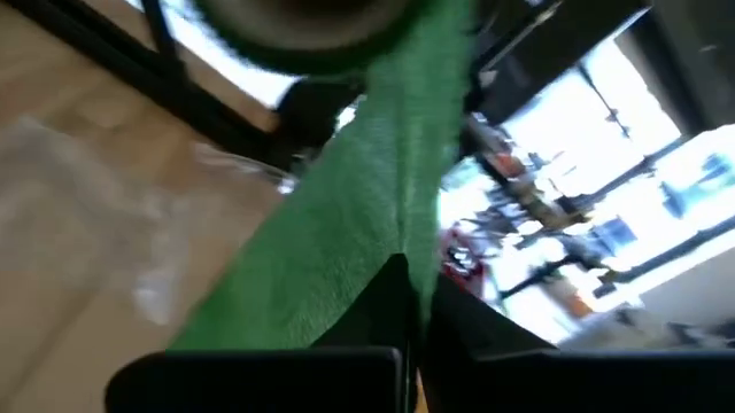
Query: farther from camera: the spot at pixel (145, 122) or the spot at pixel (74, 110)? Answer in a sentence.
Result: It's the spot at pixel (145, 122).
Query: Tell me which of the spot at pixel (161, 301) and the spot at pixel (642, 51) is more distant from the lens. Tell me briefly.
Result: The spot at pixel (642, 51).
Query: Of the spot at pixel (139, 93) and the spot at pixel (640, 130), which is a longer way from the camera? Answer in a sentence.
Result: The spot at pixel (640, 130) sits farther back.
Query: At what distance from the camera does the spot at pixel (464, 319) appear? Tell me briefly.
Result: About 68 mm from the camera.
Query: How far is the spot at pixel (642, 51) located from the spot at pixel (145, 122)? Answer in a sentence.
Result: My estimate is 3566 mm.
